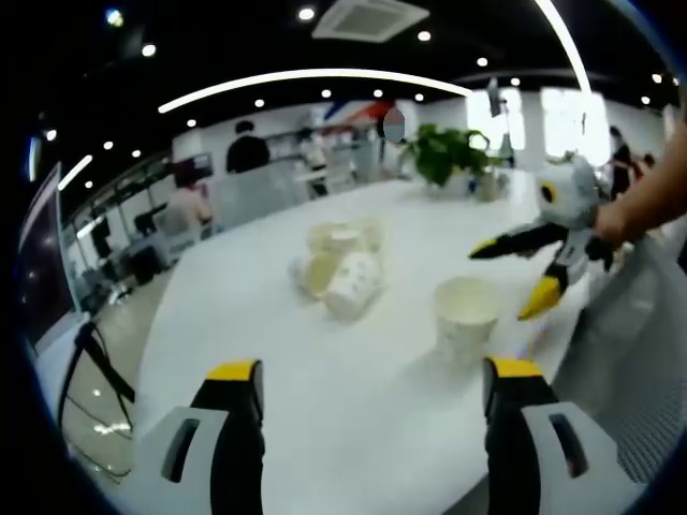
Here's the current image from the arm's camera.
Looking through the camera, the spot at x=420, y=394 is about 0.199 m away.
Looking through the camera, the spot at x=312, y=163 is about 4.160 m away.
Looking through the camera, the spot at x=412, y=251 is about 0.479 m away.
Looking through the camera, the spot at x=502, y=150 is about 1.786 m away.
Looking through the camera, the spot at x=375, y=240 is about 0.424 m away.
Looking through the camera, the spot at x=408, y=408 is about 0.187 m away.
